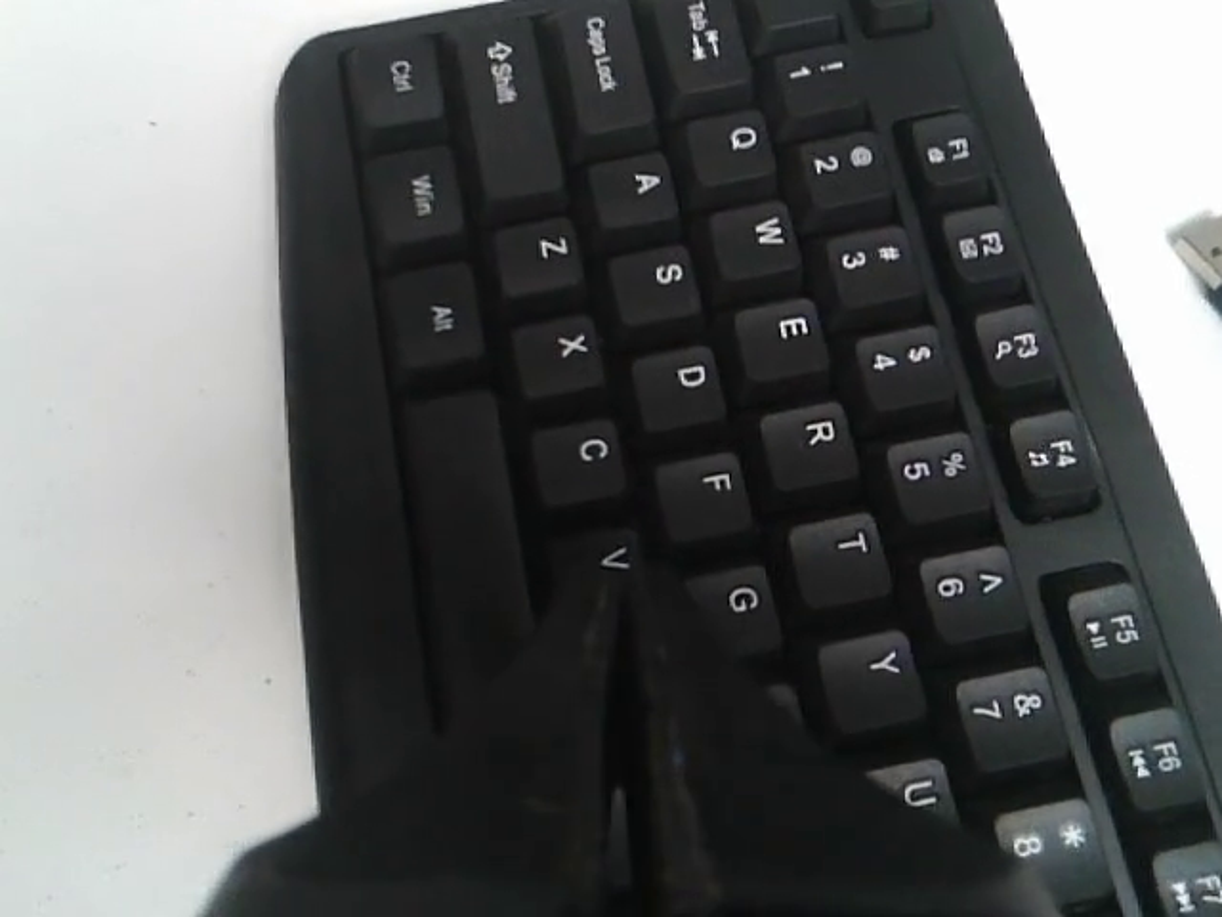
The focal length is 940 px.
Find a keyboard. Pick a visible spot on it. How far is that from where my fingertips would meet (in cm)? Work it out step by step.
Where the fingertips would meet: pixel (621, 685), depth: about 12.0 cm
Keyboard: pixel (715, 287), depth: about 16.5 cm
Ahead = object depth - fingertip depth = 16.5 - 12.0 = 4.5 cm
Right of the fingertips: about 1.7 cm
Down from the fingertips: about -5.7 cm
Distance = sqrt(ahead^2 + right^2 + down^2) = sqrt(4.5^2 + 1.7^2 + (-5.7)^2) = 7.5 cm
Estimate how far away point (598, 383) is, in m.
0.160
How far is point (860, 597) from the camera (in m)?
0.149
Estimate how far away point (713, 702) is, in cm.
8.2
